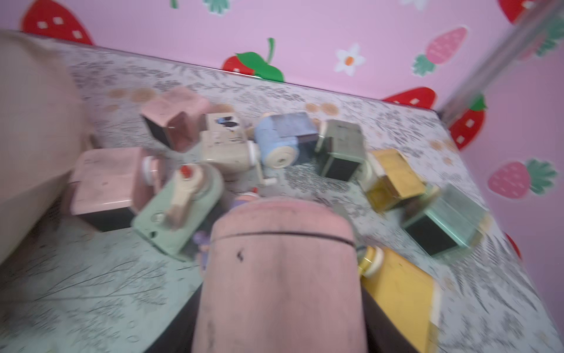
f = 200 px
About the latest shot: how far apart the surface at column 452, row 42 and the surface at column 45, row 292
0.682 metres

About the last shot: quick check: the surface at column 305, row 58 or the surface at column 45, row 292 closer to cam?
the surface at column 45, row 292

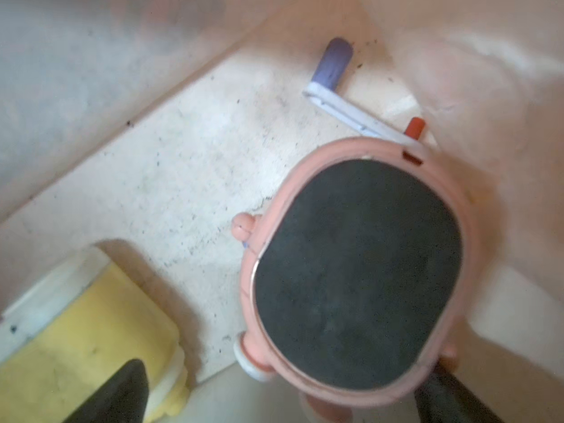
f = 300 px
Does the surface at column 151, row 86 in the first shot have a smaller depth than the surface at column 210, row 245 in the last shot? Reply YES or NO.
NO

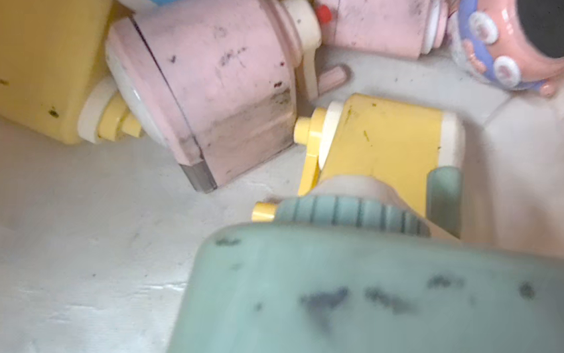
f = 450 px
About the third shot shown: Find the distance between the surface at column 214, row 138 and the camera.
0.212 metres

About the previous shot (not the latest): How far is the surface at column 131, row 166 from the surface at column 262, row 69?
0.079 metres

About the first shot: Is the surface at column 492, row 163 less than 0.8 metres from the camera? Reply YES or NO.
YES

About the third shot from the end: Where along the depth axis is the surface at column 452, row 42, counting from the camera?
0.376 metres

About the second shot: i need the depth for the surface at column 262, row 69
0.138 metres

